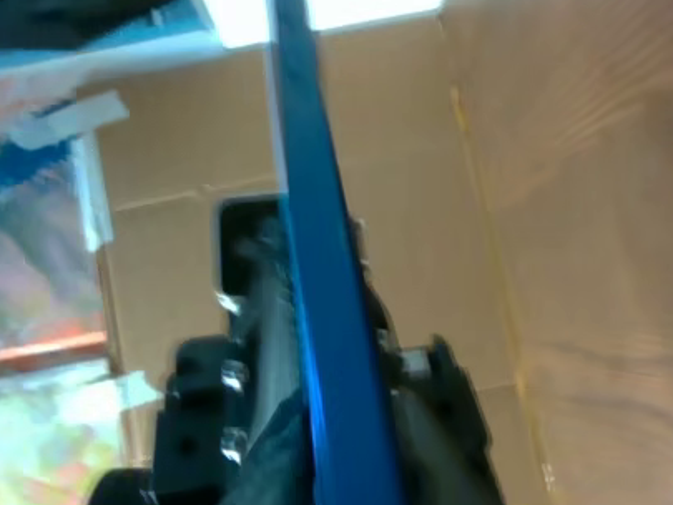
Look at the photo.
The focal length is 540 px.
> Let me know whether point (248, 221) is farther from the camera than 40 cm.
nope
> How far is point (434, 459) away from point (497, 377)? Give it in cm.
It comes to 76.6 cm.
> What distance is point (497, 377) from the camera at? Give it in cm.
Around 78.7 cm.
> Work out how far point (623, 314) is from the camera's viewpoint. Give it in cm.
Its depth is about 46.3 cm.
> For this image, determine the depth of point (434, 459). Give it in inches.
It's about 2.8 in away.
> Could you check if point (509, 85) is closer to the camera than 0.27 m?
nope
